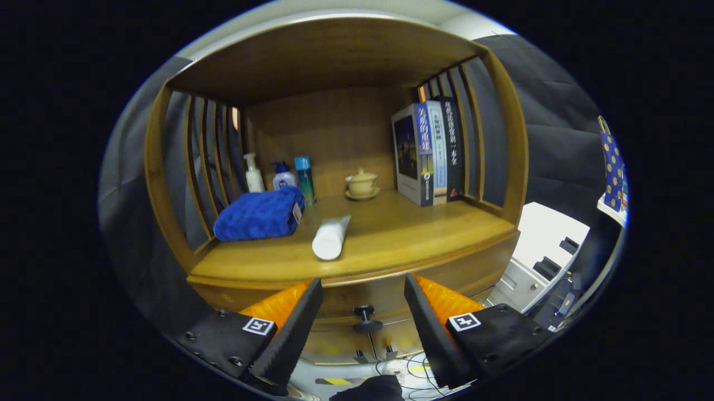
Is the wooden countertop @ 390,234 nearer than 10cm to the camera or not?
No
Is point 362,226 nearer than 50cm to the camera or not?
Yes
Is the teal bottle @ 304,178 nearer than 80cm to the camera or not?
Yes
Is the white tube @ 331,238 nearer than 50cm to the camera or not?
Yes
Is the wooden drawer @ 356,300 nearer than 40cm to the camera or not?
Yes
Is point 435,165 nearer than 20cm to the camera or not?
No
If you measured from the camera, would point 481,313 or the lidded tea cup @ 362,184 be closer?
Point 481,313
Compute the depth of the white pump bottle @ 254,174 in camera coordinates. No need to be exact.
46cm
